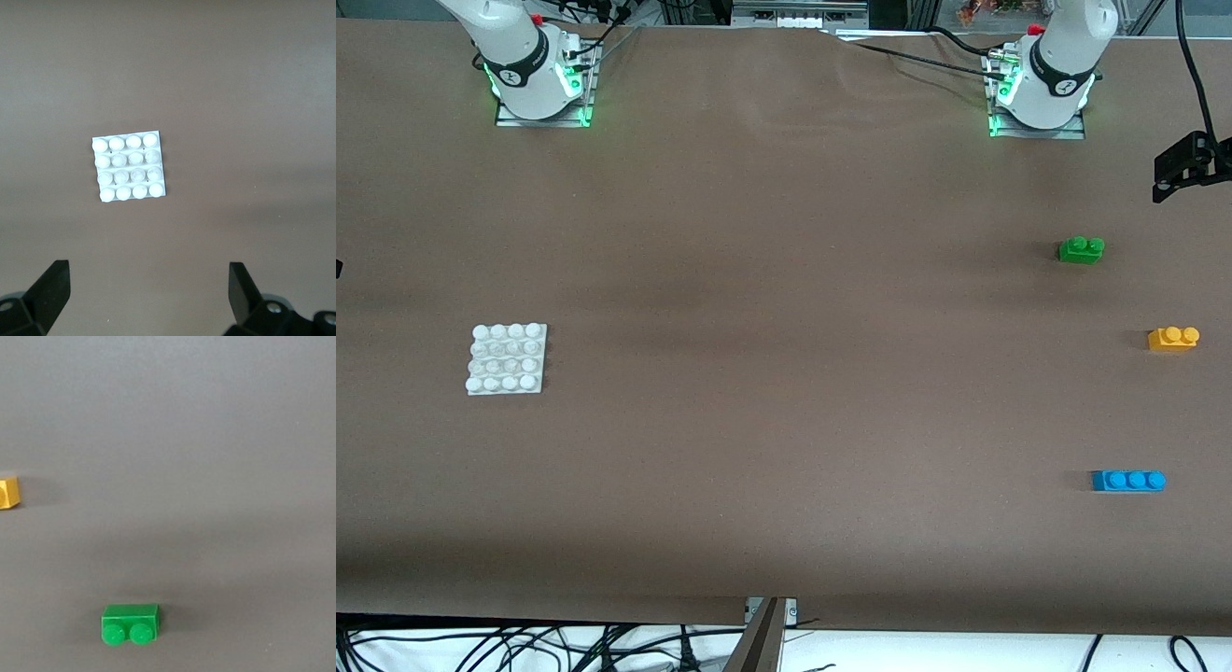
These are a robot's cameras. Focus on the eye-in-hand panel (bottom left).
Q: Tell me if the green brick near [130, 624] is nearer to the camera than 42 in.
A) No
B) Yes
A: B
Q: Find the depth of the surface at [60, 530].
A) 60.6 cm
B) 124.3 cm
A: A
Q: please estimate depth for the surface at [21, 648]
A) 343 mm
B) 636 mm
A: B
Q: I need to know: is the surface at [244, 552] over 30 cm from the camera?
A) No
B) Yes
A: B
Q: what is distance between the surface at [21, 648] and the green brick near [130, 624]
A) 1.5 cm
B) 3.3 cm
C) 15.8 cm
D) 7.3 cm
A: C
